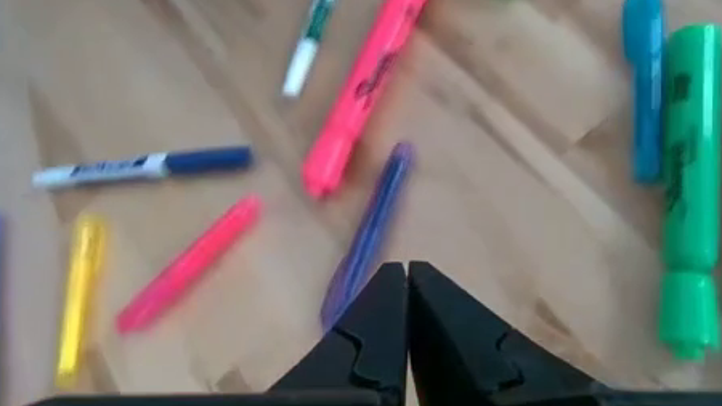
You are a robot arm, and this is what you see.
Measured from the camera, the long pink highlighter located at (368, 73) is 236 millimetres away.
Measured from the camera, the green highlighter located at (687, 178) is 182 millimetres away.
Measured from the camera, the purple marker located at (368, 231) is 223 millimetres away.
Measured from the camera, pixel (551, 294) is 200 millimetres away.
Measured from the camera, the blue cap located at (210, 159) is 258 millimetres away.
Measured from the camera, pixel (236, 278) is 244 millimetres away.
